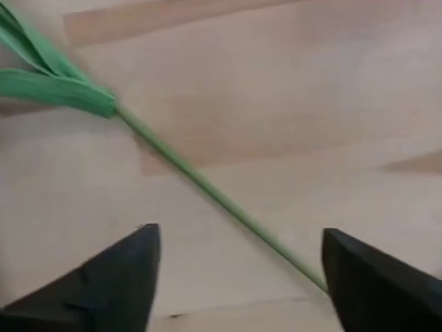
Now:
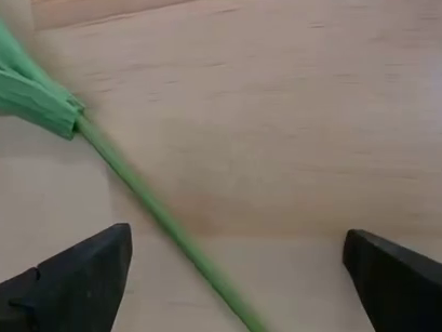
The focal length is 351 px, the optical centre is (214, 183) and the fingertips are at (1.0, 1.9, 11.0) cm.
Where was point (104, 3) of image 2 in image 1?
[119, 26]
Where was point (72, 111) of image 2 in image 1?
[114, 99]
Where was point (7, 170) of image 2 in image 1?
[55, 147]
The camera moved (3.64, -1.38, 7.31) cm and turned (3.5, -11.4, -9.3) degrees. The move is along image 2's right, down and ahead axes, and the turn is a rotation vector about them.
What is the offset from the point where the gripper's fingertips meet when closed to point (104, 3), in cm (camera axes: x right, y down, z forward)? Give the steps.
Match in image 1: (119, 26)
Lens distortion: small
Without the rotation = (119, 26) rotated by (-3.5, 11.4, 9.3) degrees = (215, 48)
Disparity in x = 215 − 104 = 111 px
Pixels from centre = 215 − 214 = 1 px
Depth = (focal length × move right − pixels from centre × move ahead) ÷ disparity = (351 × 3.64 − 1 × 7.31) ÷ 111 = (1277.64 − 7.31) ÷ 111 = 1270.33 ÷ 111 = 11.4 cm
Right of the camera = (x − centre x) × depth ÷ focal length = (104 − 214) × 11.4 ÷ 351 = -3.6 cm
Down from the camera = (y − centre y) × depth ÷ focal length = (3 − 183) × 11.4 ÷ 351 = -5.8 cm
Offset = (right, down, depth) − fingertips = (-3.6, -5.8, 11.4) − (1.0, 1.9, 11.0) = (-4.6, -7.7, 0.4) cm
Between the fingers? no
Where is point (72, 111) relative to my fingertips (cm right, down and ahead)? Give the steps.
Match in image 1: (114, 99)
Lens distortion: small
Without the rotation = (114, 99) rotated by (-3.5, 11.4, 9.3) degrees = (199, 115)
Disparity in x = 199 − 72 = 127 px
Pixels from centre = 199 − 214 = -15 px
Depth = (focal length × move right − pixels from centre × move ahead) ÷ disparity = (351 × 3.64 − (-15) × 7.31) ÷ 127 = (1277.64 − (-109.65)) ÷ 127 = 1387.29 ÷ 127 = 10.9 cm
Right of the camera = (x − centre x) × depth ÷ focal length = (72 − 214) × 10.9 ÷ 351 = -4.4 cm
Down from the camera = (y − centre y) × depth ÷ focal length = (111 − 183) × 10.9 ÷ 351 = -2.2 cm
Offset = (right, down, depth) − fingertips = (-4.4, -2.2, 10.9) − (1.0, 1.9, 11.0) = (-5.4, -4.1, -0.1) cm
Between the fingers? no
